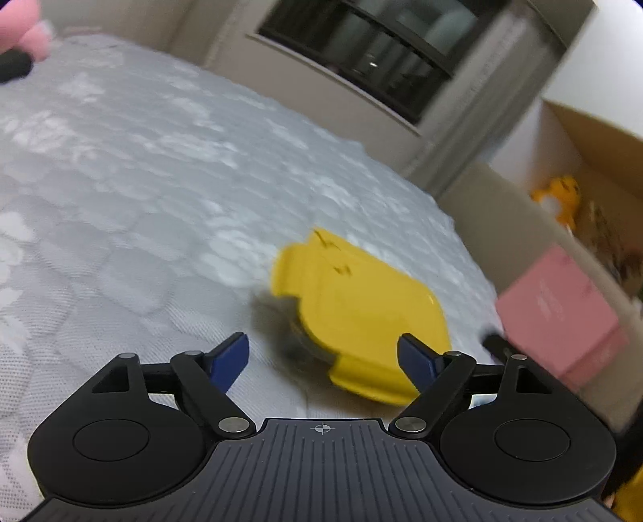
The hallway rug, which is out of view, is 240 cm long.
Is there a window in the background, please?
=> Yes, there is.
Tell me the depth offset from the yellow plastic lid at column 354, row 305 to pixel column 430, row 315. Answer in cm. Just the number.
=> 5.6
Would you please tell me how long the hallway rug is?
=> It is 240 cm long.
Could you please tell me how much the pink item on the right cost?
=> I'm sorry, but I can't tell its price from the photo.
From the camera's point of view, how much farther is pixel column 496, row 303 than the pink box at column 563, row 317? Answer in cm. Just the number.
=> 25.8
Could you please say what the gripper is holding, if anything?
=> Nothing; it isn't holding anything.
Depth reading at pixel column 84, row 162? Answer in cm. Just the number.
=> 28.2
